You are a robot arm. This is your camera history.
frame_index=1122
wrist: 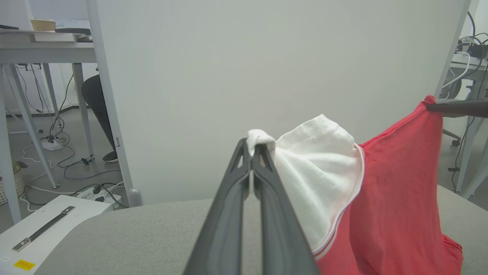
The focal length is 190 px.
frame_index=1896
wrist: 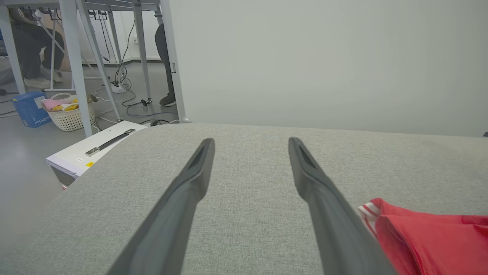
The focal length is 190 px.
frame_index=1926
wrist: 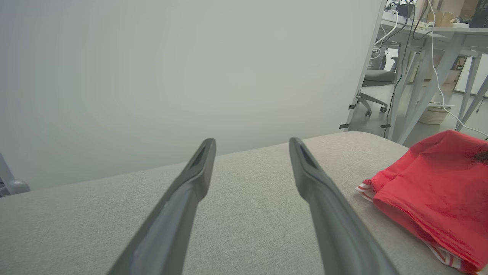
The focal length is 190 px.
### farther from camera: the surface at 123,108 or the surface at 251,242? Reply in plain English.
The surface at 123,108 is further.

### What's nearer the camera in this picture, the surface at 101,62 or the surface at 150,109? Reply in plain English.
That would be the surface at 101,62.

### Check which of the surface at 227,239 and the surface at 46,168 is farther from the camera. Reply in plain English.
The surface at 46,168 lies farther out.

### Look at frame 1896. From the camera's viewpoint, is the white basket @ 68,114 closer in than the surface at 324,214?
no

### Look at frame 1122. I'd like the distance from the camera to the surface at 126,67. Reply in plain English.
Roughly 46.5 centimetres from the viewpoint.

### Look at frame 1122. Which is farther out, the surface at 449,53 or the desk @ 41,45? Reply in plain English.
That's the surface at 449,53.

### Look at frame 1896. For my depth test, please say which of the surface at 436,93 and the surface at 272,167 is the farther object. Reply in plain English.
The surface at 436,93 sits farther back.

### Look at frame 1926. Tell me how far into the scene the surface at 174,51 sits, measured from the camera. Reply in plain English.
Estimated at 43.1 centimetres.

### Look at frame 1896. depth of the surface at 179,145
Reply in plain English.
It's about 36.7 centimetres away.

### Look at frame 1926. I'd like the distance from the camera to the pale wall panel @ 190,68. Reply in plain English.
Approximately 46.0 centimetres.

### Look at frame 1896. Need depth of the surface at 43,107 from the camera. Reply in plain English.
Looks like 111.3 centimetres.

